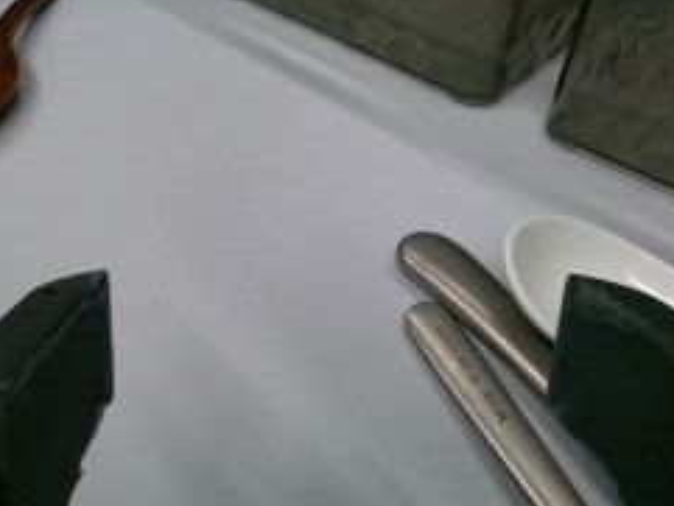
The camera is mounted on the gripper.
Operator: Camera distance of pixel (x=65, y=258)?
Robot: 17.5 centimetres
Operator: which is nearer, pixel (x=278, y=448) or pixel (x=250, y=227)
Robot: Pixel (x=278, y=448)
Operator: distance pixel (x=334, y=378) and pixel (x=250, y=227)
Robot: 5.8 centimetres
Operator: Find the depth of pixel (x=79, y=157).
Robot: 20.7 centimetres
Operator: Measure how far pixel (x=356, y=180) and pixel (x=278, y=448) are from each other.
Robot: 9.5 centimetres
Operator: Depth of pixel (x=334, y=378) from the viewer?
Robot: 15.1 centimetres
Operator: Quick one: depth of pixel (x=457, y=116)?
Robot: 22.3 centimetres
Operator: Not the pixel distance, the real one: how far is pixel (x=457, y=116) from pixel (x=79, y=157)?
Robot: 13.5 centimetres
